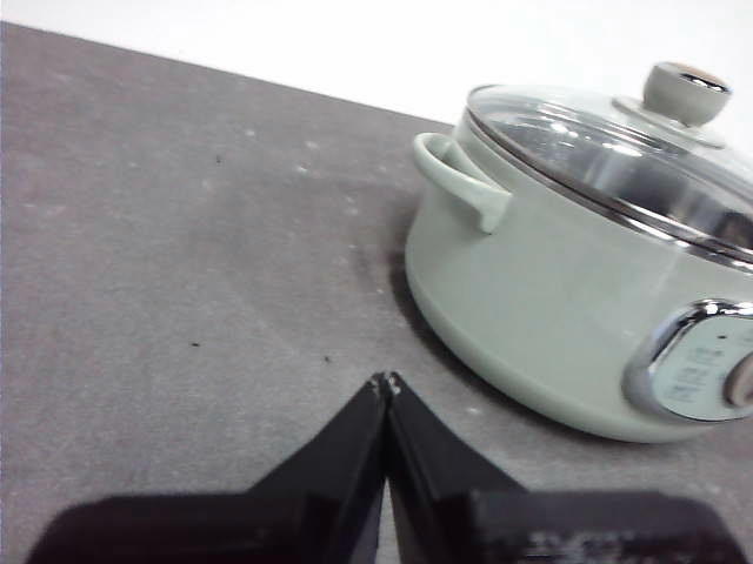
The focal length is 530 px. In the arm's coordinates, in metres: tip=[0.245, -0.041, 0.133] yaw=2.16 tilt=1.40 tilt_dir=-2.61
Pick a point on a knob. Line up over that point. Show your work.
Knob: at (680, 93)
Spot straight below the gripper: below the picture
Gap right in the picture ~ 0.149 m
Gap up in the picture ~ 0.206 m
Picture right, in the arm's axes = (cos(yaw), sin(yaw)) = (cos(2.16), sin(2.16)) = (-0.556, 0.831)
Picture up, in the arm's axes = (-sin(yaw), cos(yaw)) = (-0.831, -0.556)
Move = gap right * picture right + gap up * picture up = 0.149 * (-0.556, 0.831) + 0.206 * (-0.831, -0.556) = (-0.254, 0.009) m
Goal = tip + move = (0.245, -0.041) + (-0.254, 0.009) = (-0.009, -0.032) m
Length of the move = sqrt((-0.254)**2 + 0.009**2) = 0.254 m
Already lined up (within 0.02 m)? 0.254 >= 0.02, so no
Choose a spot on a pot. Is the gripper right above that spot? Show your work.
Pot: at (579, 249)
Spot straight below the gripper: below the picture
Gap right in the picture ~ 0.098 m
Gap up in the picture ~ 0.131 m
Picture right, in the arm's axes = (cos(yaw), sin(yaw)) = (cos(2.16), sin(2.16)) = (-0.556, 0.831)
Picture up, in the arm's axes = (-sin(yaw), cos(yaw)) = (-0.831, -0.556)
Move = gap right * picture right + gap up * picture up = 0.098 * (-0.556, 0.831) + 0.131 * (-0.831, -0.556) = (-0.163, 0.009) m
Goal = tip + move = (0.245, -0.041) + (-0.163, 0.009) = (0.082, -0.032) m
Length of the move = sqrt((-0.163)**2 + 0.009**2) = 0.163 m
Lined up (within 0.02 m)? 0.163 >= 0.02, so no
